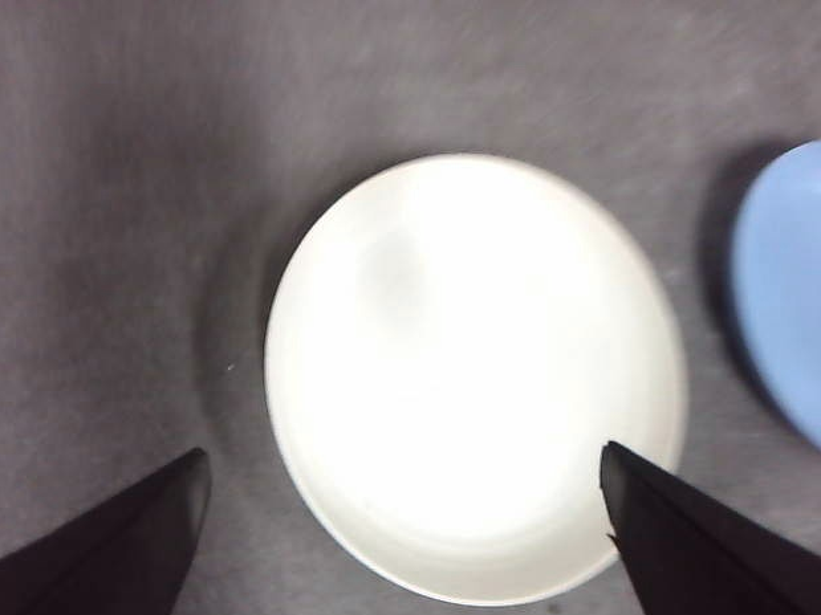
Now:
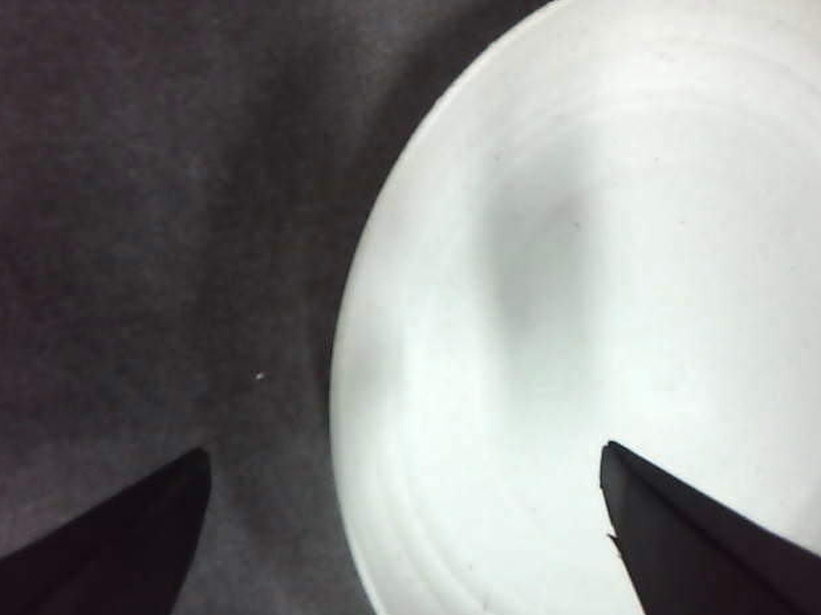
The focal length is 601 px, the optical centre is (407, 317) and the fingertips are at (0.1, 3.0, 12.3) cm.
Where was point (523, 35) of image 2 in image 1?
[374, 183]
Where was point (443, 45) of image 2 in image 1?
[329, 194]
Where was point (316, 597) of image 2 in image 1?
[263, 498]
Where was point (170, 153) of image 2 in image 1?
[185, 254]
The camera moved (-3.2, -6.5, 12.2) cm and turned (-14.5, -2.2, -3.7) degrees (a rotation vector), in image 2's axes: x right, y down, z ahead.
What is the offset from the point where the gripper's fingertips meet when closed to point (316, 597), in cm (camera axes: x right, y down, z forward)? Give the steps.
Same point in image 1: (263, 498)
Lens distortion: small
Without the rotation = (263, 498) rotated by (14.5, 2.2, 3.7) degrees = (286, 332)
Shift in y = 332 − 597 = -265 px
Pixels from centre = 332 − 317 = 15 px
Depth = (focal length × move down − pixels from centre × move ahead) ÷ shift = (601 × (-6.5) − 15 × 12.2) ÷ (-265) = (-3906.5 − 183) ÷ (-265) = -4089.5 ÷ (-265) = 15.4 cm
Right of the camera = (x − centre x) × depth ÷ focal length = (316 − 407) × 15.4 ÷ 601 = -2.3 cm
Down from the camera = (y − centre y) × depth ÷ focal length = (597 − 317) × 15.4 ÷ 601 = 7.2 cm
From the fingertips = (right, down, depth) − fingertips = (-2.3, 7.2, 15.4) − (0.1, 3.0, 12.3) = (-2.4, 4.2, 3.1) cm
Between the fingers? no
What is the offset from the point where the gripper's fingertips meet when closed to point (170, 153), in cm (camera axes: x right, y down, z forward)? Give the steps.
Same point in image 1: (185, 254)
Lens distortion: small
Without the rotation = (185, 254) rotated by (14.5, 2.2, 3.7) degrees = (207, 80)
Shift in y = 80 − 153 = -73 px
Pixels from centre = 80 − 317 = -237 px
Depth = (focal length × move down − pixels from centre × move ahead) ÷ shift = (601 × (-6.5) − (-237) × 12.2) ÷ (-73) = (-3906.5 − (-2891.4)) ÷ (-73) = -1015.1 ÷ (-73) = 13.9 cm
Right of the camera = (x − centre x) × depth ÷ focal length = (170 − 407) × 13.9 ÷ 601 = -5.5 cm
Down from the camera = (y − centre y) × depth ÷ focal length = (153 − 317) × 13.9 ÷ 601 = -3.8 cm
From the fingertips = (right, down, depth) − fingertips = (-5.5, -3.8, 13.9) − (0.1, 3.0, 12.3) = (-5.6, -6.8, 1.6) cm
Between the fingers? no
